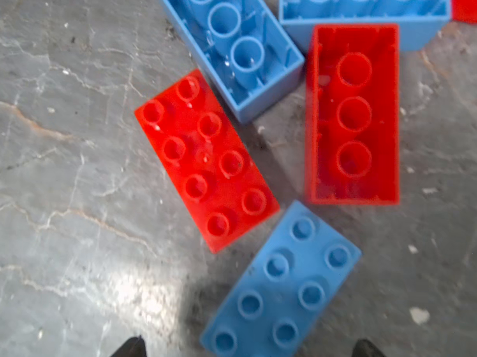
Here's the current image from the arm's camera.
For reaching the studs-up blue brick @ (279, 295), does the studs-up red brick @ (205, 162) go up or down in the picture?
A: down
B: up
A

Versus the studs-up red brick @ (205, 162), is the studs-up blue brick @ (279, 295) further right or further left in the image?
A: left
B: right
B

